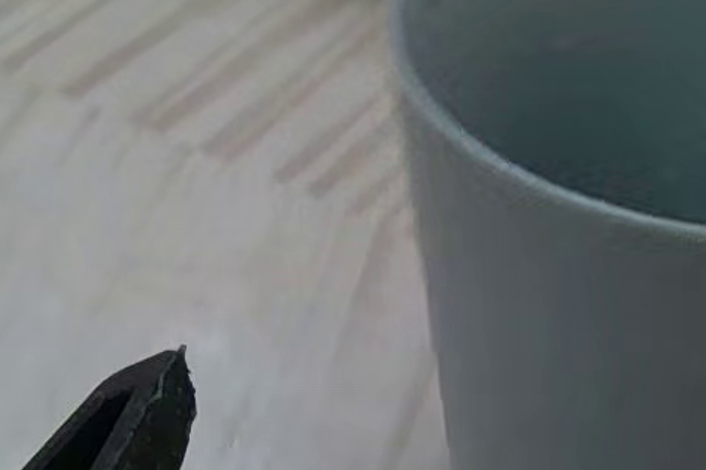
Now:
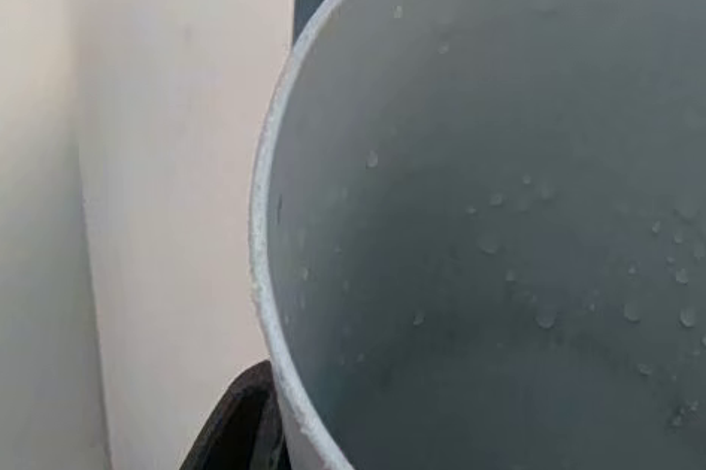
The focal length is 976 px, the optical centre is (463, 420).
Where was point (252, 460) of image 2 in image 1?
on the gripper
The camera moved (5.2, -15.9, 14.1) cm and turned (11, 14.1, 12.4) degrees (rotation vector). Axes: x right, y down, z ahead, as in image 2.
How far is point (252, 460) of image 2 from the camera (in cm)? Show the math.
Same point in image 1: it moves with the camera, so can't triangulate
Depth by eye ≈ 10.5 cm
